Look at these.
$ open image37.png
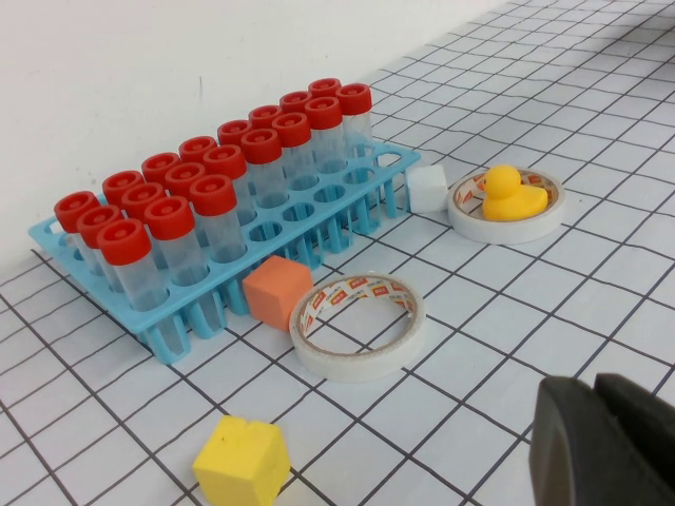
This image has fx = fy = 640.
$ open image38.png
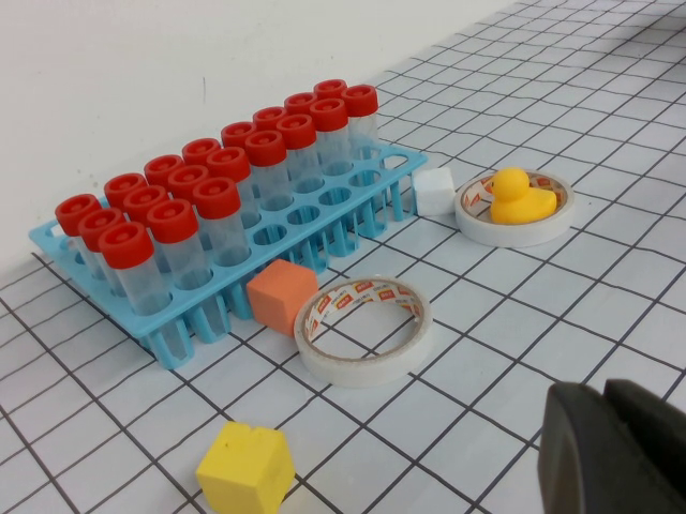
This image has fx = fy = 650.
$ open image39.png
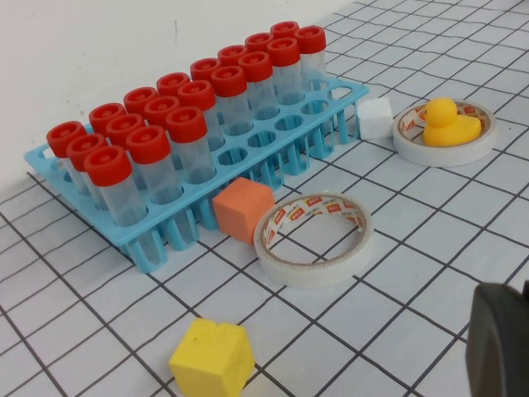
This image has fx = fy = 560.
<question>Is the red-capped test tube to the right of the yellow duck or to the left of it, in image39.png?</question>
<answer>left</answer>
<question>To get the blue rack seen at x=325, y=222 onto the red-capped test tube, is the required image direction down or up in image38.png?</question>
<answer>up</answer>
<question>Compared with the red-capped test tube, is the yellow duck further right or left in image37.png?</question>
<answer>right</answer>
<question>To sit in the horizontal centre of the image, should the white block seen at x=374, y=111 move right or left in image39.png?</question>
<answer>left</answer>
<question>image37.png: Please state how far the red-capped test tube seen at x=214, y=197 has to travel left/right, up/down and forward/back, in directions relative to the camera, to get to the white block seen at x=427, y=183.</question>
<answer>15.5 centimeters to the right / 2.4 centimeters up / 12.7 centimeters forward</answer>
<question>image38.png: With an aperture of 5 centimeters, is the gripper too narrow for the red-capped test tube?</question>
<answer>no</answer>
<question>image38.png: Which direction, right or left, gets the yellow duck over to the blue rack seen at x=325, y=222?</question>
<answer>left</answer>
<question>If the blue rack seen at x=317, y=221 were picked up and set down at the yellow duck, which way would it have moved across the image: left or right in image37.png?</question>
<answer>right</answer>
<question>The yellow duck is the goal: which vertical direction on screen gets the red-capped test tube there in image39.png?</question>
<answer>down</answer>
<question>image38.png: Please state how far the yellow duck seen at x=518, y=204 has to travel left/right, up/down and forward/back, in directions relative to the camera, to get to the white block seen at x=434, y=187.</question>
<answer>5.9 centimeters to the left / 1.7 centimeters up / 3.9 centimeters forward</answer>
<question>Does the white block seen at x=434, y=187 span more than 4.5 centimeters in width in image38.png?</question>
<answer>no</answer>
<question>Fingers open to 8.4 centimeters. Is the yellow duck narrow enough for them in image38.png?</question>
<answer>yes</answer>
